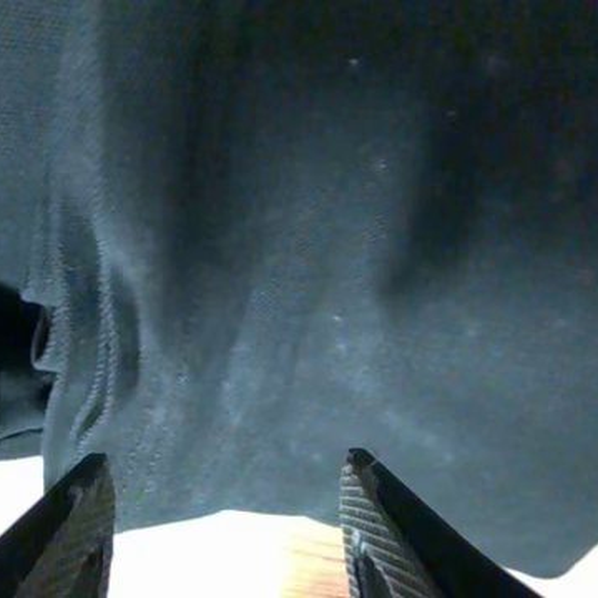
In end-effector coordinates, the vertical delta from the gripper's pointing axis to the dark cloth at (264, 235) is 0.034 metres up.
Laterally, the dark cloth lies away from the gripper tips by 0.009 metres right.
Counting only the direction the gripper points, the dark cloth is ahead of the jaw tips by 0.043 metres.
